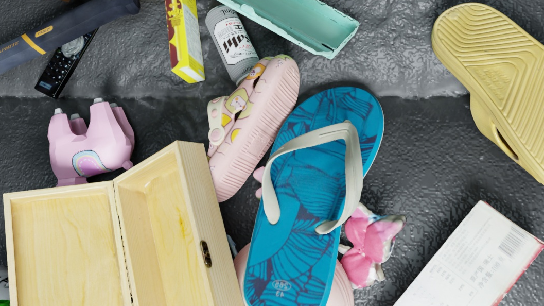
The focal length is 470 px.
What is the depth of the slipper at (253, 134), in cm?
57.4
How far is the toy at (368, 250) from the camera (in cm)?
52.7
